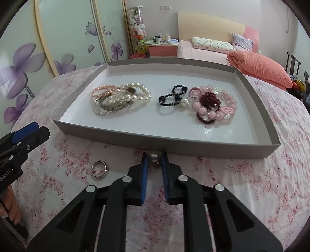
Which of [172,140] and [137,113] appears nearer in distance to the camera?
[172,140]

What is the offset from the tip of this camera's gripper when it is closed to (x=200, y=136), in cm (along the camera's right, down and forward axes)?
(5.5, -2.3, 1.2)

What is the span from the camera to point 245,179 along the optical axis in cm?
9.7

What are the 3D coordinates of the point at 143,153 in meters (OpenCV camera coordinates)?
(-0.011, 0.028, 0.118)

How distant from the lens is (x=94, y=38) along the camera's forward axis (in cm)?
99.5

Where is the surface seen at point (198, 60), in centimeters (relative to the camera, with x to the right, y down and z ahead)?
(9.7, -14.5, 22.4)

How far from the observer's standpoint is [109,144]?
145 mm

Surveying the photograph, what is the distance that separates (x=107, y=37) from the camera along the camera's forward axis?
45.97 inches

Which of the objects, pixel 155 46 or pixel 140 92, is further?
pixel 155 46

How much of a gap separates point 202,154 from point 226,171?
1.45 inches

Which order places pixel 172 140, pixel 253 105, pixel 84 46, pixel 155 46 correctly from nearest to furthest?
1. pixel 172 140
2. pixel 253 105
3. pixel 84 46
4. pixel 155 46

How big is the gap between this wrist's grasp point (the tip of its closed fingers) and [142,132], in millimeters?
41

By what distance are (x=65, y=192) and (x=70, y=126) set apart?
8.8 centimetres

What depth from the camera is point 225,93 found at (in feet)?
0.581

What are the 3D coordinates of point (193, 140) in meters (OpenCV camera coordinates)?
(0.033, 0.013, 0.100)

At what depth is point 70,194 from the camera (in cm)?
10.2

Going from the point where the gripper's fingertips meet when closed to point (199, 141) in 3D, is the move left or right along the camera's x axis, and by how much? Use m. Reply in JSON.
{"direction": "right", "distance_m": 0.038}

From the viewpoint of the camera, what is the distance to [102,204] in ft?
0.209

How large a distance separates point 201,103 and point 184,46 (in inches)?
65.43

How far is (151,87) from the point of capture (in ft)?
0.709

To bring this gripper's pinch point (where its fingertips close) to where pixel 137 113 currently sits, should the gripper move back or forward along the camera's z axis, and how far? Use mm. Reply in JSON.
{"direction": "forward", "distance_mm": 46}

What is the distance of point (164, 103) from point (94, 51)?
1.433 metres

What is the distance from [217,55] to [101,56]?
4.745 feet

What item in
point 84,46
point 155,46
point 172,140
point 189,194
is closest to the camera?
point 189,194

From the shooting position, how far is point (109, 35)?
1.208 metres

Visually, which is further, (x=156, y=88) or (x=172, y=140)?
(x=156, y=88)

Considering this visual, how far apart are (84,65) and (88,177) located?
4.301ft
